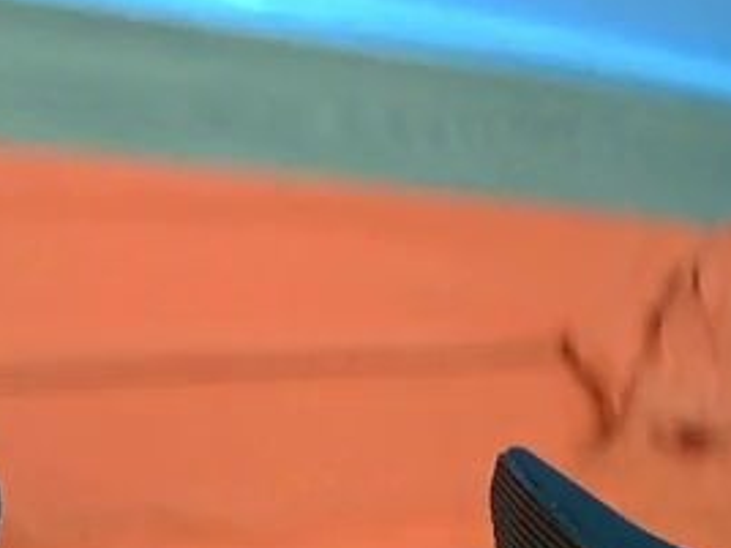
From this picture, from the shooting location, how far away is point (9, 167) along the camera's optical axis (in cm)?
44.4

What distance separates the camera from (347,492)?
1.455 feet

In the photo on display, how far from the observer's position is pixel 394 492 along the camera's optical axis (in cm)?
45.5

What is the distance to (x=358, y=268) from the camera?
522 millimetres

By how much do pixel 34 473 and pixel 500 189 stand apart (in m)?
0.335

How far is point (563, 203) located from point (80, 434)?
349 mm

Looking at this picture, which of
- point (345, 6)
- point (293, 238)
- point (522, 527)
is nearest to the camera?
point (522, 527)

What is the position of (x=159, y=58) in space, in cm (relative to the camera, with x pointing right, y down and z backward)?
(-10.2, -10.6, -52.8)

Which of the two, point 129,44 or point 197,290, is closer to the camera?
point 197,290

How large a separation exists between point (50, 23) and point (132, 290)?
5.81 inches

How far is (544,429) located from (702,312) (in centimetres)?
17.5

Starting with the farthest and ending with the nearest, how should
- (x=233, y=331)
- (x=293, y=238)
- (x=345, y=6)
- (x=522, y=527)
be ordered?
1. (x=345, y=6)
2. (x=293, y=238)
3. (x=233, y=331)
4. (x=522, y=527)

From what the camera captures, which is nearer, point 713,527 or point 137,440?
point 137,440

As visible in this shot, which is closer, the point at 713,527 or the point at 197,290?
the point at 197,290

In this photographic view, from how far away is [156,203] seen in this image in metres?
0.476

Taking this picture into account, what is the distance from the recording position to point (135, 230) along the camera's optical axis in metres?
0.462

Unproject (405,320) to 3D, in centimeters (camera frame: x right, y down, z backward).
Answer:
(1.8, 2.3, -51.8)

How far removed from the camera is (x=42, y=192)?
447mm

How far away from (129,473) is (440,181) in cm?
26.9

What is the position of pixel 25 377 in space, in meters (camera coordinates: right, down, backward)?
(-0.129, 0.039, -0.395)

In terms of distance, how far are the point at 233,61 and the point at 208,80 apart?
2.4cm

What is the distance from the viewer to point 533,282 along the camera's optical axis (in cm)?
58.6

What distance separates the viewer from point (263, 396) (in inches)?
17.74
